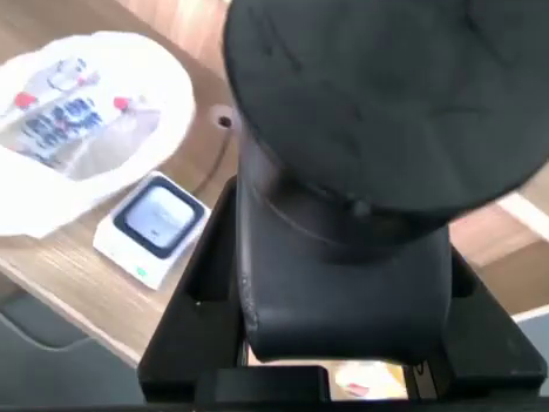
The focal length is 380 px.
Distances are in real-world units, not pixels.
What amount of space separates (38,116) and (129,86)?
0.135m

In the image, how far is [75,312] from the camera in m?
0.457

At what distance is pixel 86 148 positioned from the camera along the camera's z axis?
21.88 inches

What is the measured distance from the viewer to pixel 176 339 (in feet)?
0.252

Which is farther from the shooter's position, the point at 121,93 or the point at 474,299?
the point at 121,93

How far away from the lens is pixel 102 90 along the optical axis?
1.950 feet

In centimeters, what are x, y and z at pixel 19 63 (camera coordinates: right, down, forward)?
(-35.4, -19.7, 53.2)

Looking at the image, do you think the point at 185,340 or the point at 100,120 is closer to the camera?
the point at 185,340

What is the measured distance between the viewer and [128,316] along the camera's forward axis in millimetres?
474

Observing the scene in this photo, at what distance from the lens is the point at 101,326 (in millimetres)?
458

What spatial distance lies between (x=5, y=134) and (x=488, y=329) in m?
0.605

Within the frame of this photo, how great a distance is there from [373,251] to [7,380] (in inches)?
45.83

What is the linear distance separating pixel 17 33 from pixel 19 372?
2.588ft

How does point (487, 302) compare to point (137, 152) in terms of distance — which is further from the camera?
point (137, 152)

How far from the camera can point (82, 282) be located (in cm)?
47.2

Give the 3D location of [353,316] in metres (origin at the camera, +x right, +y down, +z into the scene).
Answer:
(0.014, 0.020, 0.068)

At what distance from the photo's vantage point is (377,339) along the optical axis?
0.228 feet

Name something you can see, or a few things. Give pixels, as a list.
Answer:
- black container (373, 169)
